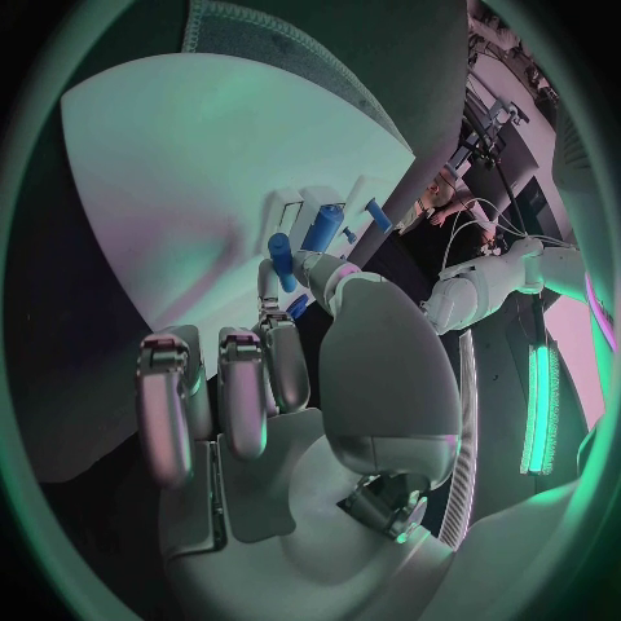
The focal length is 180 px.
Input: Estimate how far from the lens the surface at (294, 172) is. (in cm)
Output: About 11.1 cm.
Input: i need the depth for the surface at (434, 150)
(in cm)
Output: About 25.6 cm.
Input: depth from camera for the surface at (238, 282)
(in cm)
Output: About 16.3 cm.
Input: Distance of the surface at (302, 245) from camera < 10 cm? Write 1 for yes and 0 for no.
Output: 0
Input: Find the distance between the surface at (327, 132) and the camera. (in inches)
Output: About 3.9 in.
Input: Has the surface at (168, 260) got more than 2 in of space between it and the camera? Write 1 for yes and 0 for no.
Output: 1
